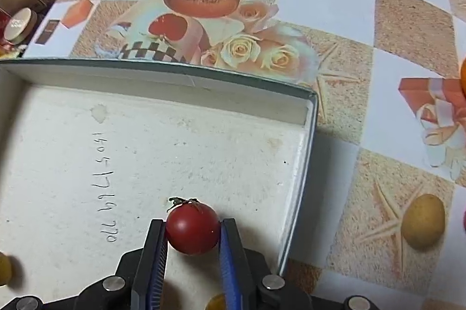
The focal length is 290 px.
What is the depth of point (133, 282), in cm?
8.0
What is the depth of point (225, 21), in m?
0.16
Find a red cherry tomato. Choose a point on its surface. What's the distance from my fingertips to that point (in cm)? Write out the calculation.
Where the fingertips would meet: pixel (193, 235), depth ≈ 12.9 cm
Red cherry tomato: pixel (193, 226), depth ≈ 11.2 cm
Forward = object depth − fingertip depth = 11.2 − 12.9 = -1.7 cm
Right of the fingertips ≈ 0.0 cm
Down from the fingertips ≈ -0.9 cm
Total distance = √(forward² + right² + down²) = √((-1.7)² + 0.0² + (-0.9)²) = 1.9 cm
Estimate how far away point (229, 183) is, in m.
0.14
